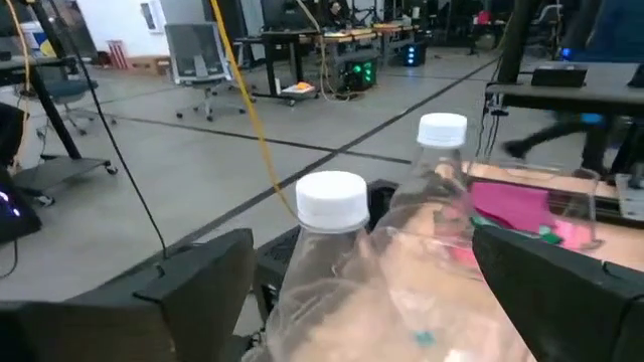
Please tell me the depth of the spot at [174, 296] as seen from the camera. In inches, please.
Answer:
about 2.5 in
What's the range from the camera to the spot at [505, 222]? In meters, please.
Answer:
about 0.501 m
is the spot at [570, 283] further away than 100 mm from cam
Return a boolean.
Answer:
false
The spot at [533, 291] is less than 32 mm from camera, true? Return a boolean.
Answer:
false
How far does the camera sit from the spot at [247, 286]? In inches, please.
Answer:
about 3.5 in
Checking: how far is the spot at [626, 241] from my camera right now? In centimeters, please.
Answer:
about 46.2 cm
